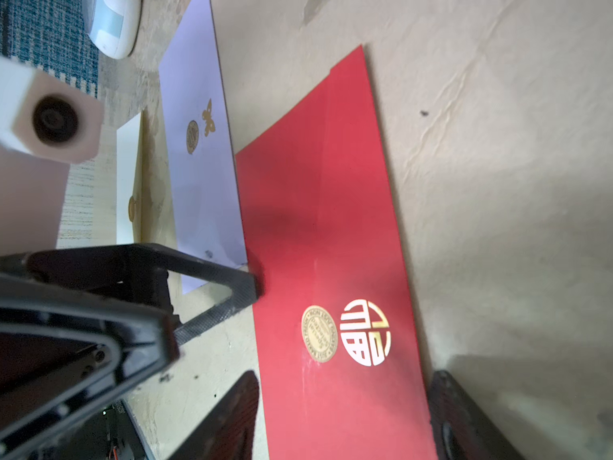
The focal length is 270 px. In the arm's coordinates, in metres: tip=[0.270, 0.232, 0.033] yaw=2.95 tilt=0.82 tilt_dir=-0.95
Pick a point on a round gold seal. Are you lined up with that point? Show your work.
Round gold seal: pixel (319, 333)
Spot straight below the gripper: (379, 372)
Error right in the picture ≈ -0.034 m
Error up in the picture ≈ 0.010 m
Picture right, in the arm's axes = (cos(yaw), sin(yaw)) = (cos(2.95), sin(2.95)) = (-0.982, 0.190)
Picture up, in the arm's axes = (-sin(yaw), cos(yaw)) = (-0.190, -0.982)
Move = error right * picture right + error up * picture up = -0.034 * (-0.982, 0.190) + 0.010 * (-0.190, -0.982) = (0.031, -0.016) m
Target = tip + move = (0.270, 0.232) + (0.031, -0.016) = (0.301, 0.216) m
Distance to move = sqrt(0.031^2 + (-0.016)^2) = 0.035 m
Lined up (within 0.02 m)? 0.035 >= 0.02, so no
